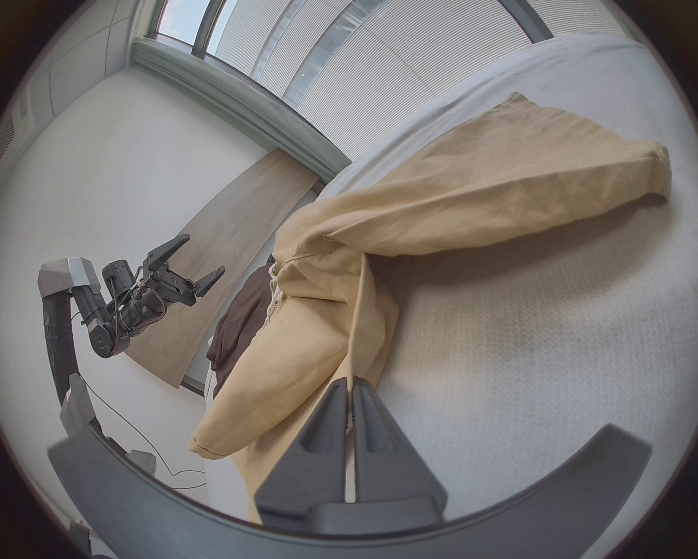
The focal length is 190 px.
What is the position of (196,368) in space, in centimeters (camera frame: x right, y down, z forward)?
(-67.5, 39.0, 64.8)

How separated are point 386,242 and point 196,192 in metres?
1.229

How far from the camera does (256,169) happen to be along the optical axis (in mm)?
1010

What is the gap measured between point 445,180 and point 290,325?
158 mm

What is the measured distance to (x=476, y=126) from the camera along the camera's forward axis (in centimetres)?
13.8

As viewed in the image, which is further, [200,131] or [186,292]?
[200,131]

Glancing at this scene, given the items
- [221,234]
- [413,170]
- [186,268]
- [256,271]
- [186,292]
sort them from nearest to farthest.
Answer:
[413,170]
[186,292]
[256,271]
[186,268]
[221,234]

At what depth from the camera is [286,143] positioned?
1.057 m

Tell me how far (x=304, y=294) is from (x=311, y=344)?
0.159ft

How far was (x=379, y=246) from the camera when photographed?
11.0cm

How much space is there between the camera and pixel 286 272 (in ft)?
0.520

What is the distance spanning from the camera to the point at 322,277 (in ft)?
0.461

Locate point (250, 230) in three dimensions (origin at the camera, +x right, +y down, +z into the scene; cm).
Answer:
(-52.5, -26.7, 92.7)

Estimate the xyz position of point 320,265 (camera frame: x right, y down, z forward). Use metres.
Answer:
(-0.020, -0.010, 0.135)

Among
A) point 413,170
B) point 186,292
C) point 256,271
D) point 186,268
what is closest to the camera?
point 413,170

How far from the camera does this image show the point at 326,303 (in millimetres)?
154

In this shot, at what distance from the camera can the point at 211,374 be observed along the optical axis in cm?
58.1

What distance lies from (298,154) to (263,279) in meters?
1.085

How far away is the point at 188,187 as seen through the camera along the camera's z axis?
2.612 ft

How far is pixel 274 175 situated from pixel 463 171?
4.110 feet

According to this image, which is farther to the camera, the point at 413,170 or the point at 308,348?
the point at 413,170

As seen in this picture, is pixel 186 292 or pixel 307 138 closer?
pixel 186 292

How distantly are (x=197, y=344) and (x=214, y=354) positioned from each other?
1.538ft
